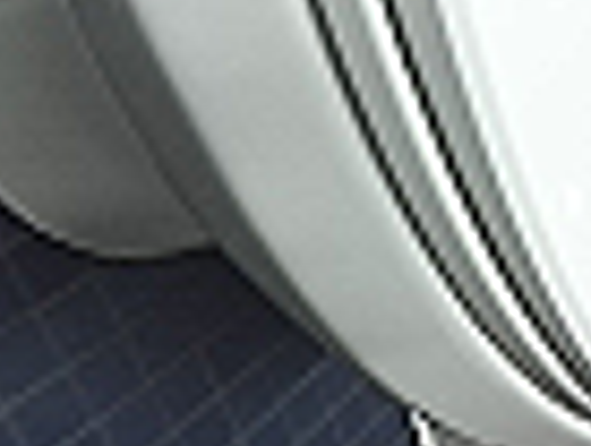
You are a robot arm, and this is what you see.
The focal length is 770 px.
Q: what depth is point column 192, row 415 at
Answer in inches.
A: 27.5
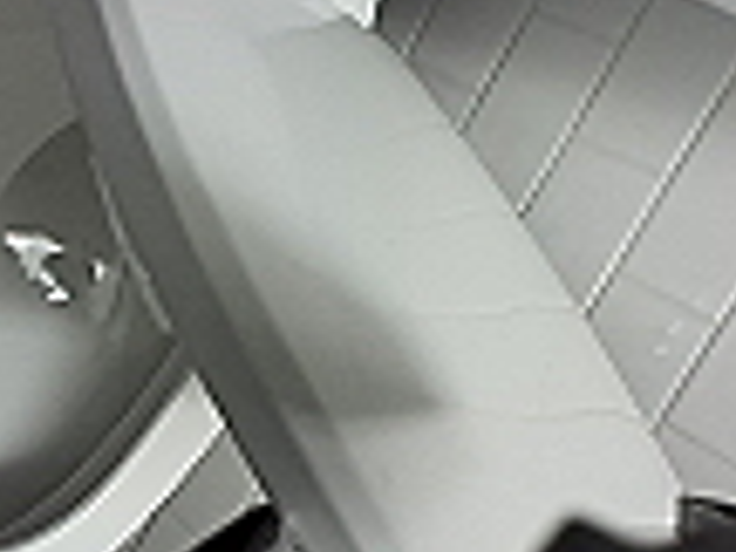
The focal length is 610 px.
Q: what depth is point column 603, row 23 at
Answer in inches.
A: 19.0
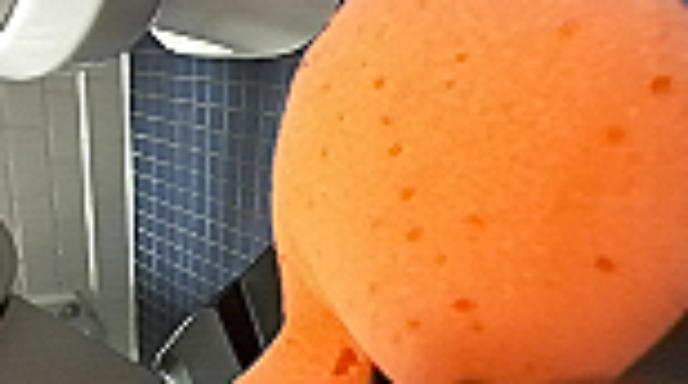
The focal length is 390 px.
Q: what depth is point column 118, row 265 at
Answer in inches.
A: 43.0
